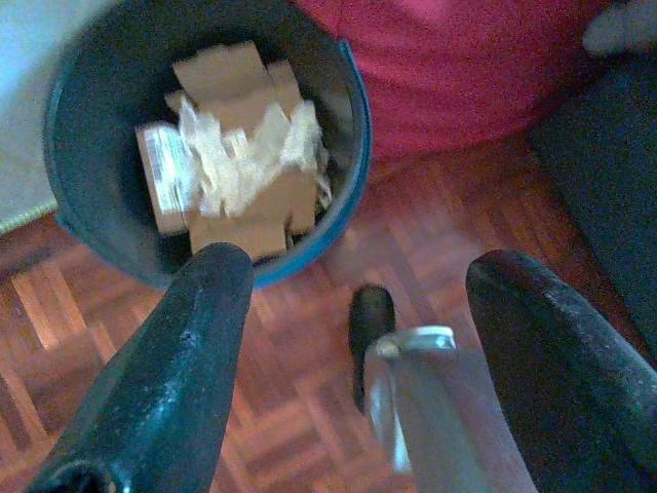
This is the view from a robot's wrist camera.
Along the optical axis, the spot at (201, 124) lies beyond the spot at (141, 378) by 17.8 in.
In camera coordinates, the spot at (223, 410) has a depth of 3.0 in.
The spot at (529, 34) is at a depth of 17.1 in.
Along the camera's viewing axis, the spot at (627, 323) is 25.1 in out.
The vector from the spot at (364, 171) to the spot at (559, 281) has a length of 14.2 in.
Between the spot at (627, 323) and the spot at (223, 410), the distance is 29.6 in.
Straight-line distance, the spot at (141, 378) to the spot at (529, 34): 20.2 in.
